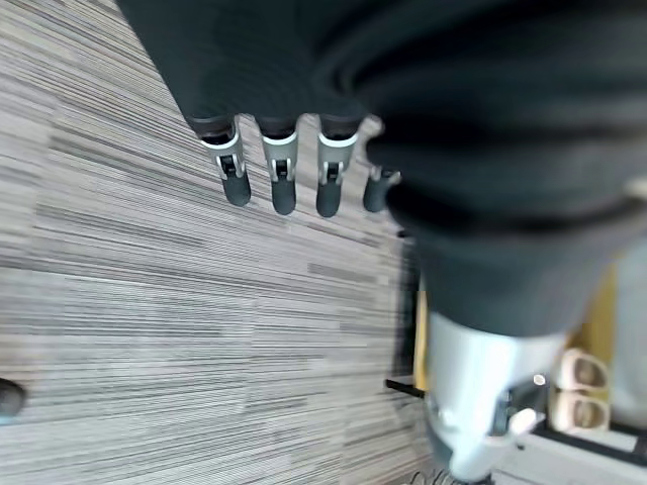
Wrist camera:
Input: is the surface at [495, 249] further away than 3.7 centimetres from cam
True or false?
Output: True
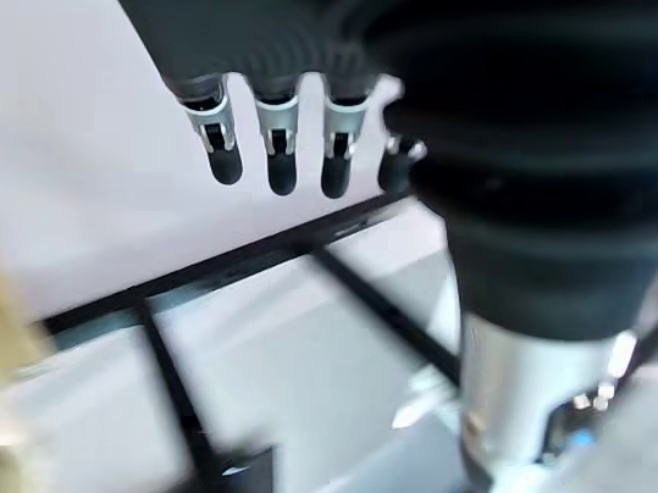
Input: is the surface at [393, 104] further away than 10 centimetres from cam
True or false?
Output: False
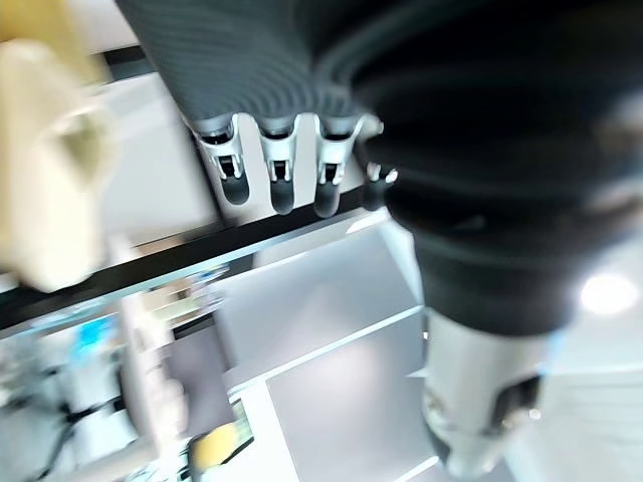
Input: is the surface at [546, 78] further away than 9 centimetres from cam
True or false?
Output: False
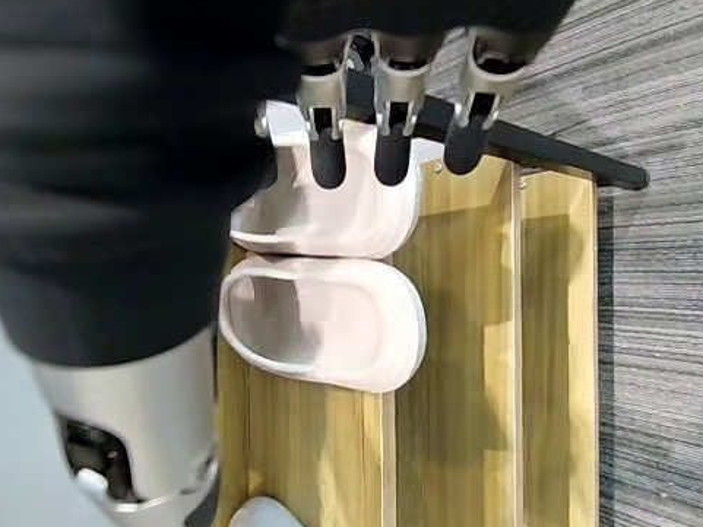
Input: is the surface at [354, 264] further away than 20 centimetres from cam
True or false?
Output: True
